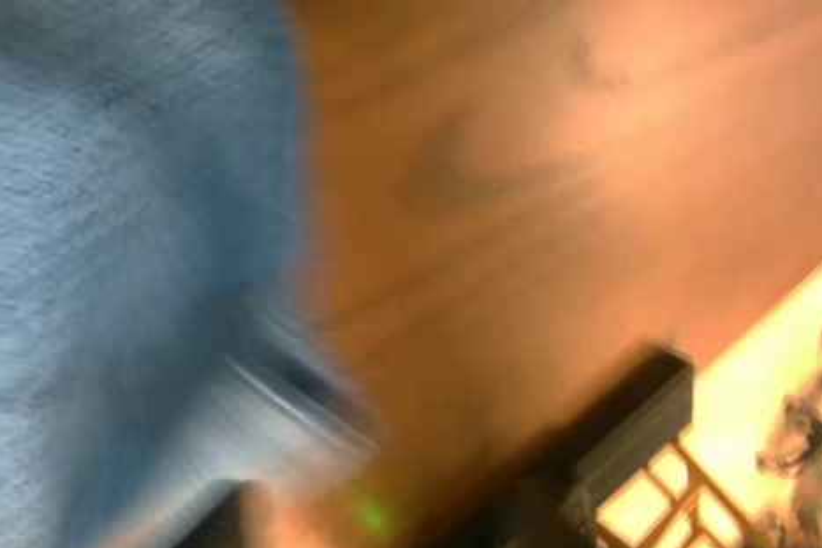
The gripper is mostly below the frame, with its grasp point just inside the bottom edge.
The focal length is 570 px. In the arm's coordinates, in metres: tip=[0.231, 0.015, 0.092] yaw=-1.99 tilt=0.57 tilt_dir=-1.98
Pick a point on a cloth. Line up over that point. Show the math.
Cloth: pixel (60, 192)
Going straight down, the gripper lands at: (191, 306)
Error right in the image ≈ -0.030 m
Error up in the image ≈ 0.039 m
Image right, in the arm's axes = (cos(yaw), sin(yaw)) = (cos(-1.99), sin(-1.99)) = (-0.407, -0.913)
Image up, in the arm's axes = (-sin(yaw), cos(yaw)) = (0.913, -0.407)
Move = error right * image right + error up * image up = -0.030 * (-0.407, -0.913) + 0.039 * (0.913, -0.407) = (0.048, 0.012) m
New position = tip + move = (0.231, 0.015) + (0.048, 0.012) = (0.279, 0.027) m
Length of the move = sqrt(0.048^2 + 0.012^2) = 0.049 m
Lined up before moving (within 0.02 m)? 0.049 >= 0.02, so no
